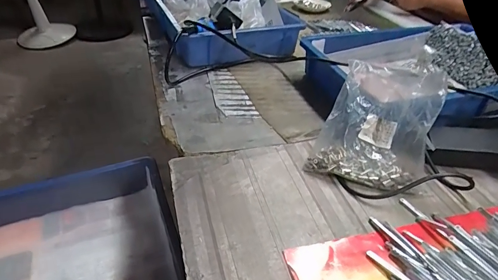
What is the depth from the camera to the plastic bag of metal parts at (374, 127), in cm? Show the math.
Edge pixels: (421, 45), (380, 189)
Physical span parallel to the image plane ~ 21.7 cm
Span in the image = sqrt((421 - 380)**2 + (189 - 45)**2) = 150 px
Focal length ~ 350 px
Distance from the camera = focal length * physical span / span in the image = 350 * 21.7 / 150 = 50.6 cm
